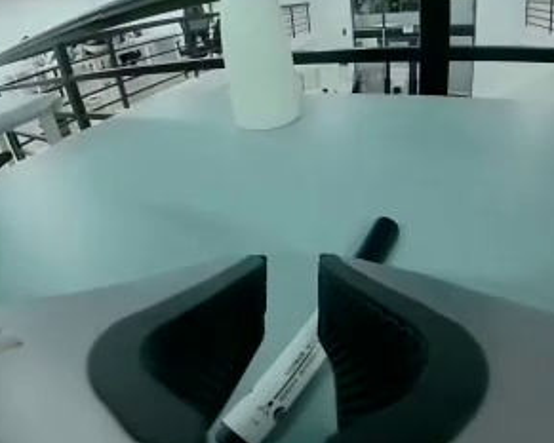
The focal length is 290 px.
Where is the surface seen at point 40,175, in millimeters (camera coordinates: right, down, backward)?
(-323, -39, -341)

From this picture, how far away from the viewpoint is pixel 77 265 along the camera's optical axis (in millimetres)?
209

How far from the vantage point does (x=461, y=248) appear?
0.557 feet

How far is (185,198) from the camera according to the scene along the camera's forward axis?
0.858 feet

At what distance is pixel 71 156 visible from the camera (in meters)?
0.380

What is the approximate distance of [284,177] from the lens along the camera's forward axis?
26.7 centimetres

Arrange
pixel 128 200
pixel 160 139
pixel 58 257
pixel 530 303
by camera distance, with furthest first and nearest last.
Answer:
pixel 160 139 > pixel 128 200 > pixel 58 257 > pixel 530 303

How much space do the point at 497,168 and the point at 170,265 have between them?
276mm

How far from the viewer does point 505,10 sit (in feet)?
11.652

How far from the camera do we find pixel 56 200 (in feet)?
0.939

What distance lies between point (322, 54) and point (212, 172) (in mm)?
463

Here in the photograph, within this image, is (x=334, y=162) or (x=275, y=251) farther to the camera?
(x=334, y=162)

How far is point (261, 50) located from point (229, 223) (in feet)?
0.720

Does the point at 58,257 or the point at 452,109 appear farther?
the point at 452,109

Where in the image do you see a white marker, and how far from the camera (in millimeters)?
[290,375], 126 millimeters

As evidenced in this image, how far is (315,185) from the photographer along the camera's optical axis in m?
0.250

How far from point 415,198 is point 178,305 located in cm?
19.2

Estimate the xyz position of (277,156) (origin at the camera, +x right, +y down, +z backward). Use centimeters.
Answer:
(0.0, -6.7, -29.9)
